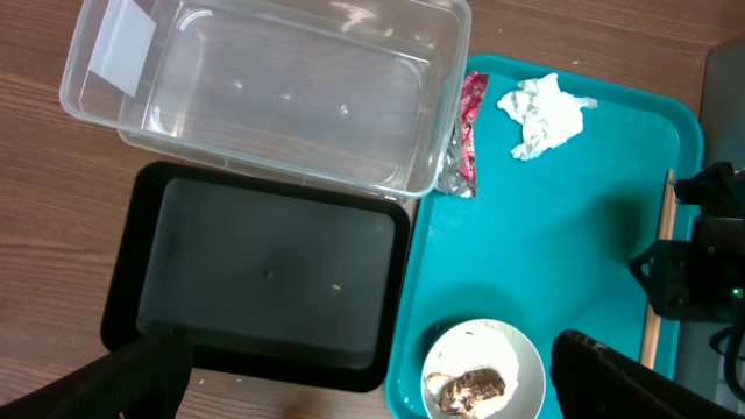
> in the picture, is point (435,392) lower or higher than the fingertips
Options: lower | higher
lower
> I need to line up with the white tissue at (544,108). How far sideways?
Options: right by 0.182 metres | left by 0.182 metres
right by 0.182 metres
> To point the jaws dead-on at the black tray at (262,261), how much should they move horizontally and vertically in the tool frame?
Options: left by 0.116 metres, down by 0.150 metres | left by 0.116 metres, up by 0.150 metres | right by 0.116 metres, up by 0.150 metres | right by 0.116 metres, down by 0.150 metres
left by 0.116 metres, down by 0.150 metres
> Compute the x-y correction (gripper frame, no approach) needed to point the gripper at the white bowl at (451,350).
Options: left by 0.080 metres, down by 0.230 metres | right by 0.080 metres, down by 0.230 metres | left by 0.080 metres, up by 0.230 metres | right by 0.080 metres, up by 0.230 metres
right by 0.080 metres, down by 0.230 metres
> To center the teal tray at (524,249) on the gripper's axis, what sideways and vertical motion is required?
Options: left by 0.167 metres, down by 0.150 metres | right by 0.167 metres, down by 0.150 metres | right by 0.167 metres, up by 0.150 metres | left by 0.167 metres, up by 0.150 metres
right by 0.167 metres, down by 0.150 metres
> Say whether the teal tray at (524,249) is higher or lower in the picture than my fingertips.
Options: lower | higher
higher
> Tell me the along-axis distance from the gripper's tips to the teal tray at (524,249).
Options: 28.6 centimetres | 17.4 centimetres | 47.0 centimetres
28.6 centimetres
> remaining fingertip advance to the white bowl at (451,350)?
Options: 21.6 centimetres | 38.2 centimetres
21.6 centimetres
